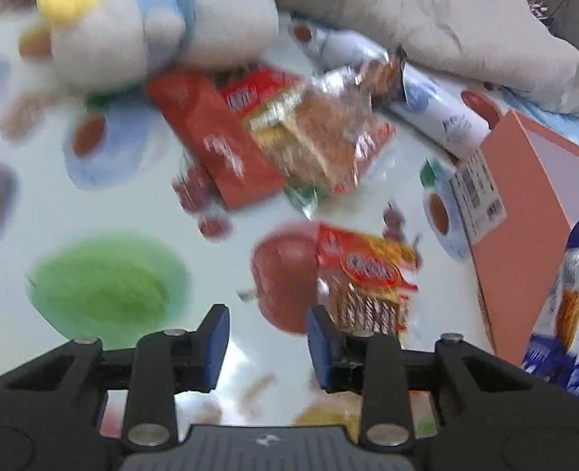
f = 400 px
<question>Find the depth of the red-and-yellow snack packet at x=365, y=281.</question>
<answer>Its depth is about 31.8 centimeters.</answer>
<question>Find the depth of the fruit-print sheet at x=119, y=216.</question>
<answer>Its depth is about 27.2 centimeters.</answer>
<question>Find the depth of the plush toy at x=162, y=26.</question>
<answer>Its depth is about 27.4 centimeters.</answer>
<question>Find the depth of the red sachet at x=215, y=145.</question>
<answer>Its depth is about 31.4 centimeters.</answer>
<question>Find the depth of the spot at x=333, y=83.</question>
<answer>Its depth is about 40.3 centimeters.</answer>
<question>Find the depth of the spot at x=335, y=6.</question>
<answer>Its depth is about 48.2 centimeters.</answer>
